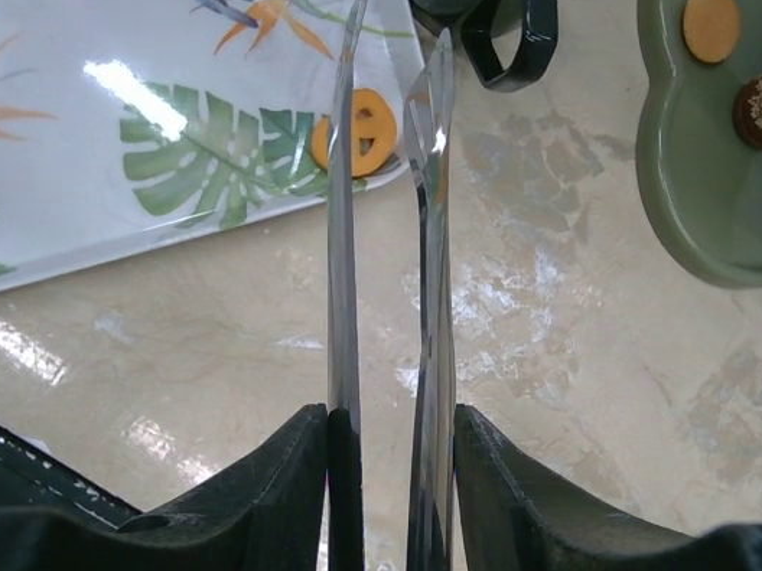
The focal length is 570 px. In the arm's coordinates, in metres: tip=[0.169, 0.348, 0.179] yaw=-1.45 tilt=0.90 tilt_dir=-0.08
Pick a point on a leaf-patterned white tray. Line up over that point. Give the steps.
Leaf-patterned white tray: pixel (101, 129)
Spot straight below the gripper: (321, 381)
Gap right in the image ≈ -0.106 m
Gap up in the image ≈ 0.123 m
Image right, in the arm's axes = (cos(yaw), sin(yaw)) = (cos(-1.45), sin(-1.45)) = (0.121, -0.993)
Image up, in the arm's axes = (-sin(yaw), cos(yaw)) = (0.993, 0.121)
Move = gap right × image right + gap up × image up = -0.106 × (0.121, -0.993) + 0.123 × (0.993, 0.121) = (0.109, 0.120) m
Target = tip + move = (0.169, 0.348) + (0.109, 0.120) = (0.278, 0.468) m
Distance to move = √(0.109² + 0.120²) = 0.162 m
Lined up already (within 0.02 m)? 0.162 ≥ 0.02, so no
